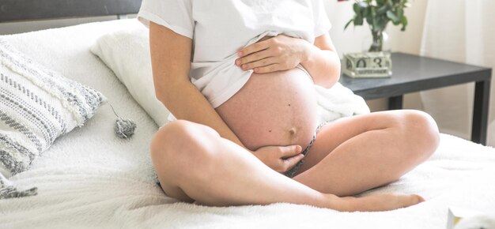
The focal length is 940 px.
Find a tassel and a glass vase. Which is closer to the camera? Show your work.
Tassel: at (123, 125), depth ≈ 222.7 cm
Glass vase: at (376, 42), depth ≈ 308.2 cm
Compare the depths: 222.7 < 308.2
Answer: tassel
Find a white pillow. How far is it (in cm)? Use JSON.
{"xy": [143, 91], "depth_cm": 231.7}
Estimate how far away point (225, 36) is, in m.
2.002
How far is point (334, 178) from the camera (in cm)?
195.7
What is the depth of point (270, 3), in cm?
204.6
